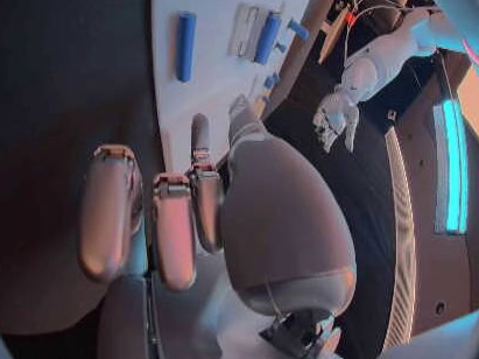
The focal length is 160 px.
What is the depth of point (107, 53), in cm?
7.8
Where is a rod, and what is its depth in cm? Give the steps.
Location: (185, 47)
Edge pixels: (182, 82), (187, 12)
Size in the image = √((187 - 182)² + (82 - 12)²) = 70 px
Physical size ≈ 5.0 cm
Distance from the camera = focal length × physical size / size in the image = 160 × 5.0 / 70 = 11.4 cm
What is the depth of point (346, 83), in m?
0.355
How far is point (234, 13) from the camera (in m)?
0.150
